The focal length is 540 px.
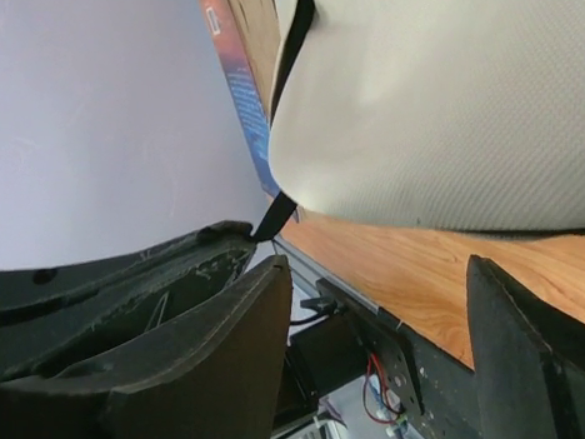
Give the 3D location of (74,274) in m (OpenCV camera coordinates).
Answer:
(-0.082, 0.021, 0.222)

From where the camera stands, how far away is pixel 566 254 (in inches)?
7.71

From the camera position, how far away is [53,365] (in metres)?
0.209

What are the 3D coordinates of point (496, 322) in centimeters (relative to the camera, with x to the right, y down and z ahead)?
(4.1, 2.1, 10.4)

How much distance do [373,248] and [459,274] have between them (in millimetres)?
121

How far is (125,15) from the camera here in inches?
26.21

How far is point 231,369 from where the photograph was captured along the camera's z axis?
3.72 inches

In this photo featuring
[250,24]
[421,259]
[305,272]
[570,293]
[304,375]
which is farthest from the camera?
[305,272]

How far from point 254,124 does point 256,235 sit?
0.954ft

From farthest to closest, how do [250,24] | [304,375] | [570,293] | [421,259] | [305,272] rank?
[305,272] → [304,375] → [250,24] → [421,259] → [570,293]

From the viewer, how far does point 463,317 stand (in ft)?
0.994

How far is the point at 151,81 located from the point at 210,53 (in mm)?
80

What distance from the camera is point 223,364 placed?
9.0 centimetres

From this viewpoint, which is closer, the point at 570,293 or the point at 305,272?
the point at 570,293

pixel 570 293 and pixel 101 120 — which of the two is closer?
pixel 570 293

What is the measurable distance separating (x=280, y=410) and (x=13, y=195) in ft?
1.407

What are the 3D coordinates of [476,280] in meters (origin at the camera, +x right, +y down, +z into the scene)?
(0.045, 0.015, 0.125)

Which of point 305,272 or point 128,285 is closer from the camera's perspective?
point 128,285

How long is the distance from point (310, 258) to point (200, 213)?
0.195 meters

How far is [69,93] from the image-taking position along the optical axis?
66.8 centimetres

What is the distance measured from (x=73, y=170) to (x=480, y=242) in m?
0.560

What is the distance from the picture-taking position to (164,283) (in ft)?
0.681

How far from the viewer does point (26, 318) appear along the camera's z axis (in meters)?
0.219
